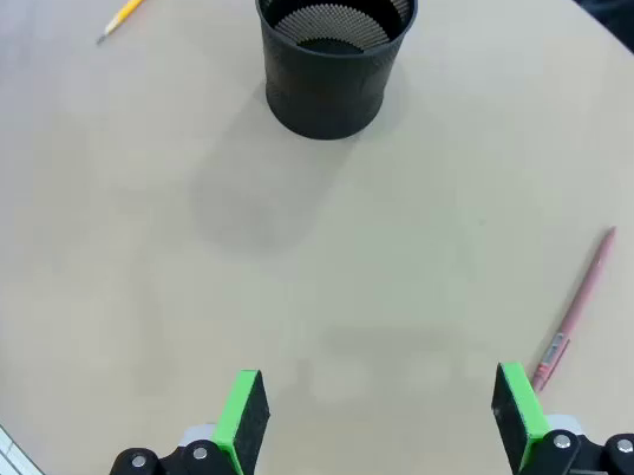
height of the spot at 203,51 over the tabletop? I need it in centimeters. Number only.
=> 0.0
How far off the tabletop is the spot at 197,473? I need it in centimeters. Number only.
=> 17.1
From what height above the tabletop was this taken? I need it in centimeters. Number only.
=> 26.6
